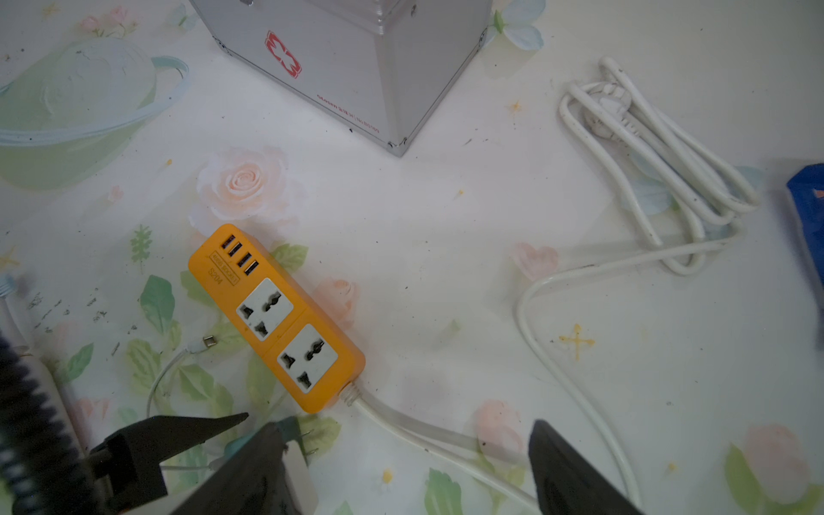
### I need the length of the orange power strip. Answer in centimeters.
15.9

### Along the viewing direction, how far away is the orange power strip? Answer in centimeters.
20.9

